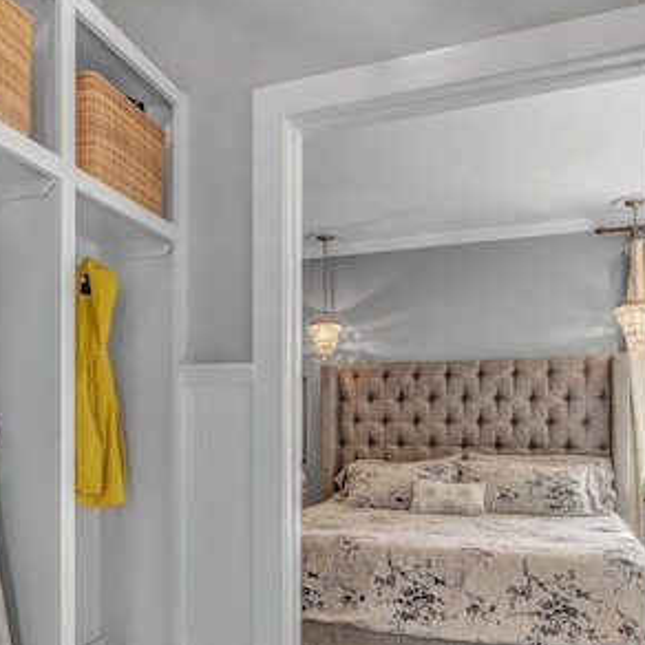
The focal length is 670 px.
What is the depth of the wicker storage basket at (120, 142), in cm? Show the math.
Edges: (77, 71), (160, 215)
True span ≈ 40.4 cm
Span in the image = √((160 − 77)² + (215 − 71)²) = 166 px
Distance = focal length × true span ÷ span in the image = 670 × 40.4 ÷ 166 = 163.1 cm
